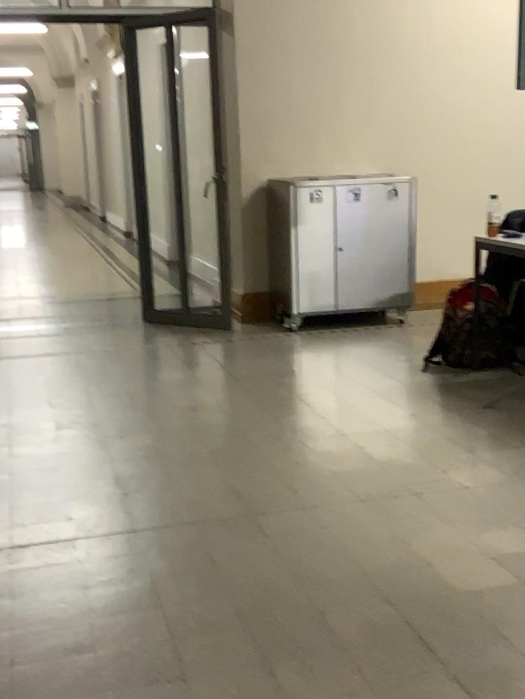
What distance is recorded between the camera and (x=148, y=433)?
437 cm

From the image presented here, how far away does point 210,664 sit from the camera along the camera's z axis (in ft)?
7.92

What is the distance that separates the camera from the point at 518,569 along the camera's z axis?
2.89 metres

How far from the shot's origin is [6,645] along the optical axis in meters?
2.55

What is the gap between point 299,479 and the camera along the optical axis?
373cm

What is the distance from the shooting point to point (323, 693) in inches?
89.2

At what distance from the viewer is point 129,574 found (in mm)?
2954

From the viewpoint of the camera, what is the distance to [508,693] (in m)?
2.23

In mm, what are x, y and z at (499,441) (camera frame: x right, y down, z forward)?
(966, 380, 4092)

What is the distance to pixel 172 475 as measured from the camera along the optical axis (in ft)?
12.6
